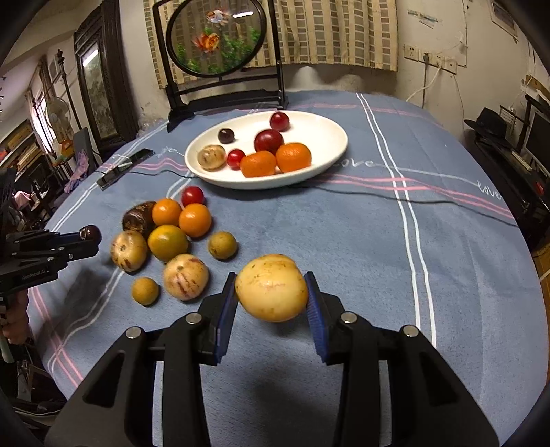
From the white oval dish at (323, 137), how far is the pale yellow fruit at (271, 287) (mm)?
Roughly 302 mm in a straight line.
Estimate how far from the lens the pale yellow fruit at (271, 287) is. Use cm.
Its depth is about 9.4 cm.
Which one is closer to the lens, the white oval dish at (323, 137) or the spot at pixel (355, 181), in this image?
The spot at pixel (355, 181) sits closer.
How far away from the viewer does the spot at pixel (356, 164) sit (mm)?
273 mm, roughly.
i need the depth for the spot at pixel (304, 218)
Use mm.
Its depth is about 217 mm.
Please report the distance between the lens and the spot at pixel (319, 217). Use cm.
Approximately 21.5 cm.
